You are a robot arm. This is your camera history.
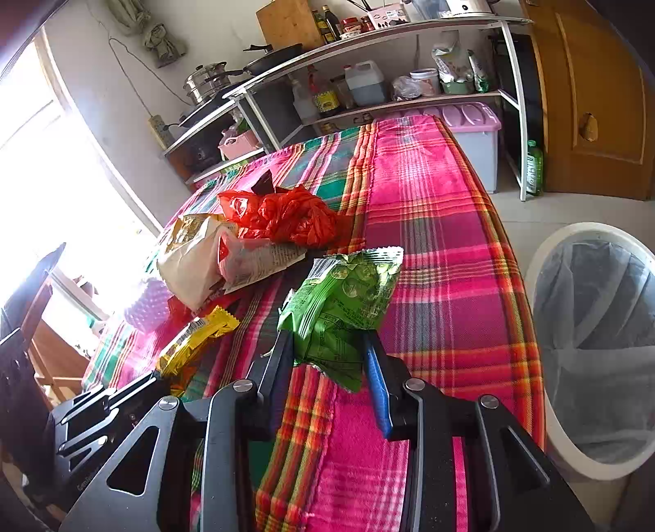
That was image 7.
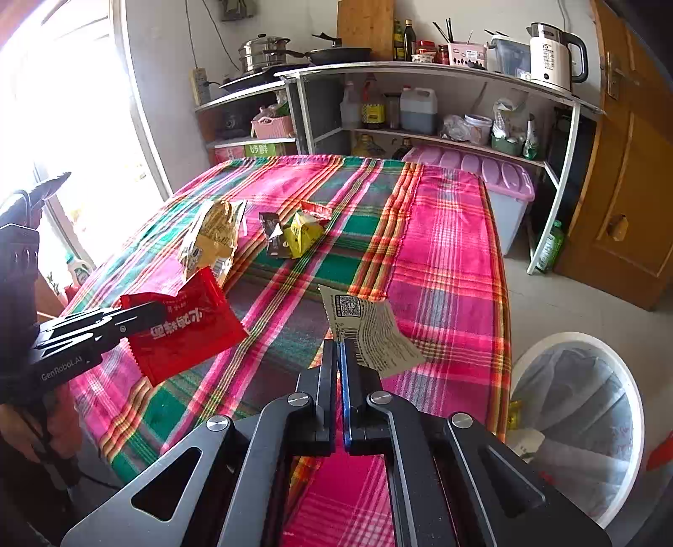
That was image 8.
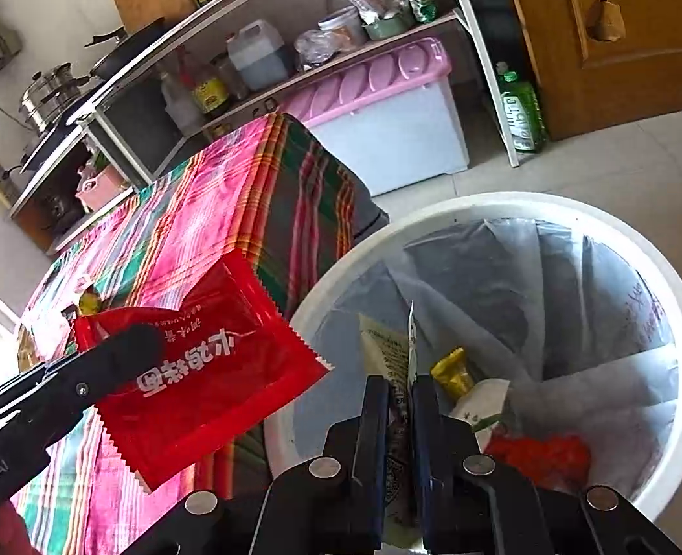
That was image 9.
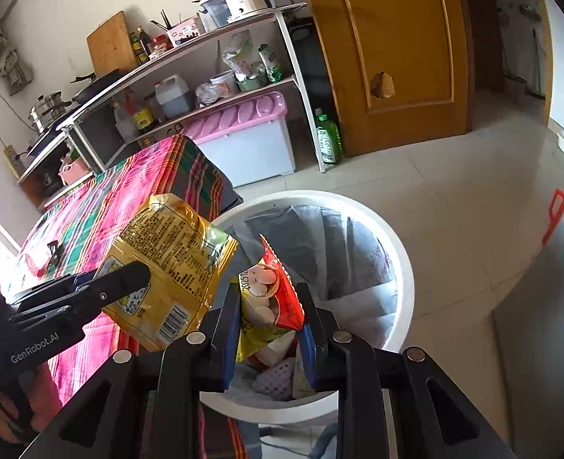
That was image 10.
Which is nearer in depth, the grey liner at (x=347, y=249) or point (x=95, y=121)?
The grey liner at (x=347, y=249).

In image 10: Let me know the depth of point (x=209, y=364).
6.7 cm.

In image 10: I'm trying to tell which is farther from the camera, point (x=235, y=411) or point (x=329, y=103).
Point (x=329, y=103).

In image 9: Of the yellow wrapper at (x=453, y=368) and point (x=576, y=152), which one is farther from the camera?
Point (x=576, y=152).

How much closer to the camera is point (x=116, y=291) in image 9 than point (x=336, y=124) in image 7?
77.2 cm.

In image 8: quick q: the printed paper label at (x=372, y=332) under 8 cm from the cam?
Nope.

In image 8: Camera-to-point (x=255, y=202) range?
36.8 cm.

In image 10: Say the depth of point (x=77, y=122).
76.7 cm.

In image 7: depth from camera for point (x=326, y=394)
13.0 cm.

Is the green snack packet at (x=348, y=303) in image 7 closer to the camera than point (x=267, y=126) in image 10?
Yep.

